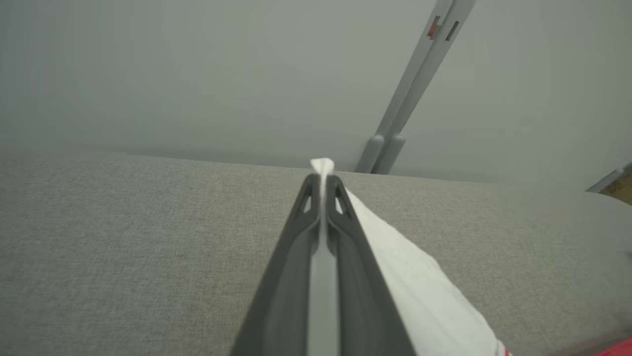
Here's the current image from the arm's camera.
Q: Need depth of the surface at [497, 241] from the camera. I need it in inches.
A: approx. 9.1 in
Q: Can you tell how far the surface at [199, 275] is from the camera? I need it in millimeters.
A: approx. 156 mm
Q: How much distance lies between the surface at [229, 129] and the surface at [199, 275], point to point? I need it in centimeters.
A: approx. 37.1 cm
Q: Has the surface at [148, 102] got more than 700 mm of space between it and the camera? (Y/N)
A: N
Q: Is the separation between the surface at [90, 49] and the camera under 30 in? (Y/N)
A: Y
